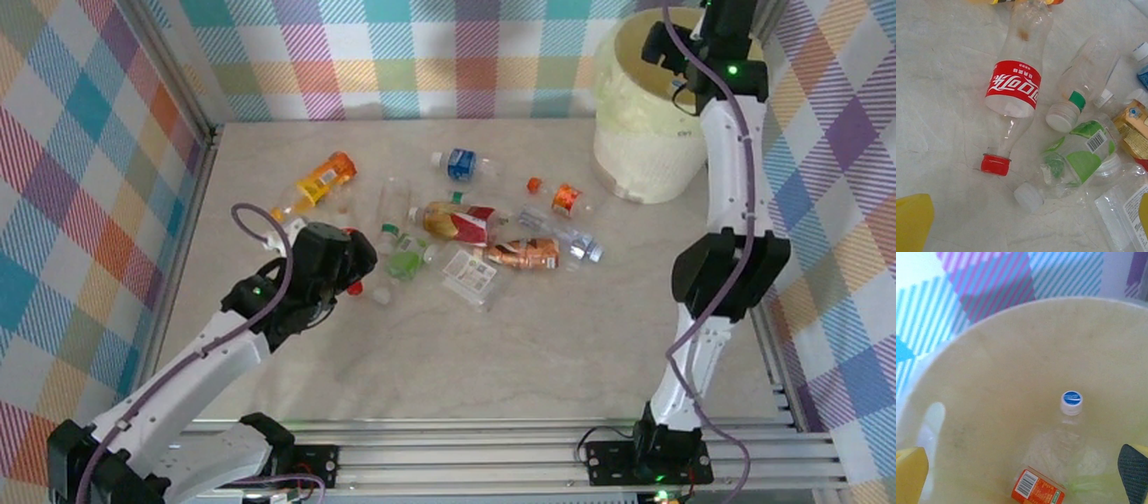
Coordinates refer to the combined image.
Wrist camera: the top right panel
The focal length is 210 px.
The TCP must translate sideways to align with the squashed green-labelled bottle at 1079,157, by 0.05 meters to the right.
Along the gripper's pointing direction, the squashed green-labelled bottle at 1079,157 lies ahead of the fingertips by 0.13 meters.
